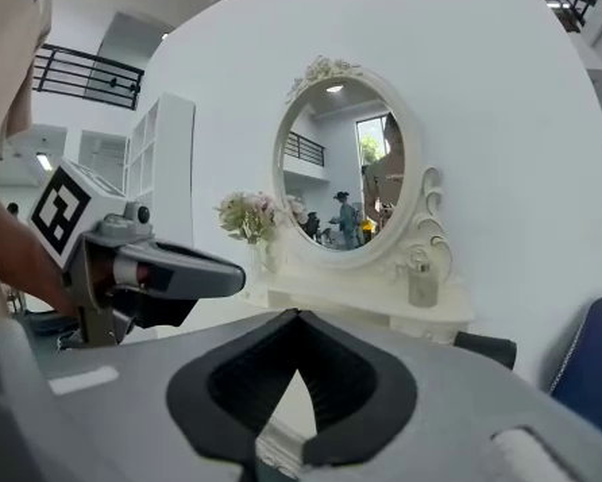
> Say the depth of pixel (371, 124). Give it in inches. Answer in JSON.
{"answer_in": 21.2}
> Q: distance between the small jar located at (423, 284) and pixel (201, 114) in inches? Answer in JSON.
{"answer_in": 56.5}
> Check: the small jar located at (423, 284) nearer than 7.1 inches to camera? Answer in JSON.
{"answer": false}
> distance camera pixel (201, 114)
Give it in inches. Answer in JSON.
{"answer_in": 42.3}
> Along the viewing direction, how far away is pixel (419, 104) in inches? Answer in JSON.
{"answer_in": 17.7}
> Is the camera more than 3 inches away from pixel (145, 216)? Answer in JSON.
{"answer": true}
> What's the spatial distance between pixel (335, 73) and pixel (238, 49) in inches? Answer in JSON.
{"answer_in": 30.6}
